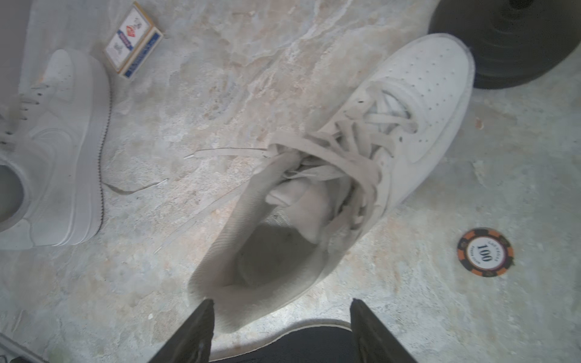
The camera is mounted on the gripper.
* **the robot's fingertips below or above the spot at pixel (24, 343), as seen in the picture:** above
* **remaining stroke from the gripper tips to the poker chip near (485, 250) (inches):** 3.3
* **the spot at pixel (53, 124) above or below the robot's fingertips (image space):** above
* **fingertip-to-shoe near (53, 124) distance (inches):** 15.0
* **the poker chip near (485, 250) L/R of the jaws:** right
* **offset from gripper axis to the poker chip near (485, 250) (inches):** right by 7.3, then down by 1.5
